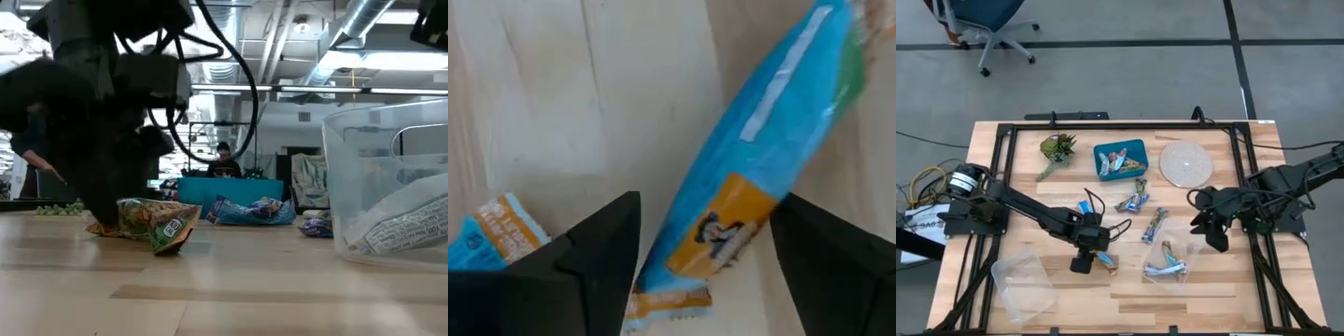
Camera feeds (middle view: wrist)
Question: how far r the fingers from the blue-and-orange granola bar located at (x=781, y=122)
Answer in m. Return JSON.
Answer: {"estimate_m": 0.036}

